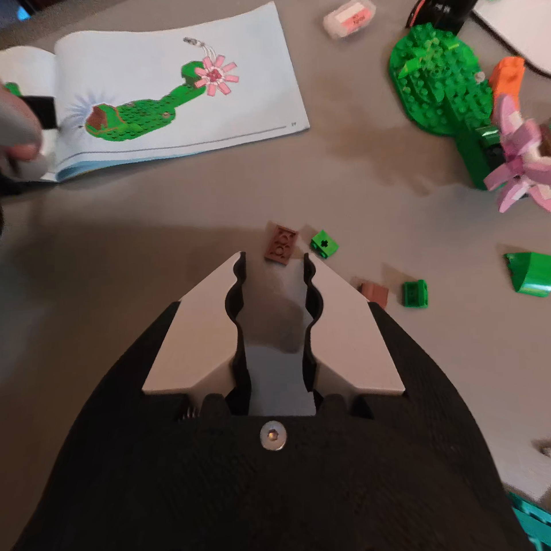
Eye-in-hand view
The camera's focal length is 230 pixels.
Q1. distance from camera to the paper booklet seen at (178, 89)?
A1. Around 18.5 centimeters

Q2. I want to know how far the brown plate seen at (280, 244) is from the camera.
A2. Around 15.7 centimeters

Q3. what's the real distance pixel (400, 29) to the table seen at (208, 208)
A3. Around 21.8 centimeters

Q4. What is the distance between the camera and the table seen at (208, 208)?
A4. Around 16.7 centimeters

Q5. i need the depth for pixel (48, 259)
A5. Around 16.4 centimeters

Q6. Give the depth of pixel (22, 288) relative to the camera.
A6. Around 16.1 centimeters

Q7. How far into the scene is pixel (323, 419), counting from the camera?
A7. Around 5.3 centimeters

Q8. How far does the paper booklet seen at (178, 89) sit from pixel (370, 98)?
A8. Around 15.2 centimeters

